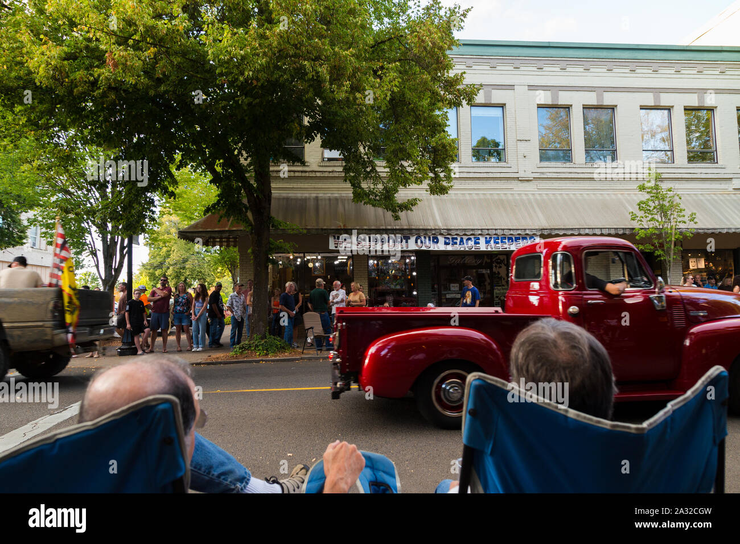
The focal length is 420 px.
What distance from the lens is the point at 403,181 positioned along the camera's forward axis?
11414 millimetres

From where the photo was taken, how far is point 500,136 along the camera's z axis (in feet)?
53.6

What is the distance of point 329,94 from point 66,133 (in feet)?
31.9

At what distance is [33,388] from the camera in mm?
7324

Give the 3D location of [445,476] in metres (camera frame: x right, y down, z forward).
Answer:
(0.65, 1.75, 3.57)

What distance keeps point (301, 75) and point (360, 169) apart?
3.57m

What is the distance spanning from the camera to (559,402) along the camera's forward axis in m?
1.44

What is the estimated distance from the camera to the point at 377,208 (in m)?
14.6

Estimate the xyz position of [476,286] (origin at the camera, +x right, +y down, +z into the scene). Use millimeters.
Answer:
(4104, 558, 16062)

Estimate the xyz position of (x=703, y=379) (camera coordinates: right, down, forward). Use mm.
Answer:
(1131, 365, 1415)

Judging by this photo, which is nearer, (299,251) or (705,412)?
(705,412)

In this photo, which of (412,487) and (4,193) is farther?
(4,193)

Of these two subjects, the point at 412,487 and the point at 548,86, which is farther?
the point at 548,86

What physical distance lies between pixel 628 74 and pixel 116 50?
58.3 ft

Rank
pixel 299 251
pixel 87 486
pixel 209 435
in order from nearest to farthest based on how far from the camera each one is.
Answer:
pixel 87 486 → pixel 209 435 → pixel 299 251

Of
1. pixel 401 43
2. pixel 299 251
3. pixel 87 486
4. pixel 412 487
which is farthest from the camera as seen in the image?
pixel 299 251

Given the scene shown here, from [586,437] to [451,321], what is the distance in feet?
11.7

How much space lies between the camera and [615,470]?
122 centimetres

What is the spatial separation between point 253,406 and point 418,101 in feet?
27.5

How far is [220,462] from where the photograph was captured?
5.63ft

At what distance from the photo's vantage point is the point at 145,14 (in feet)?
25.7

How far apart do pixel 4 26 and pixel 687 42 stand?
33.3 m

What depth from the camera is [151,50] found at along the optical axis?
315 inches
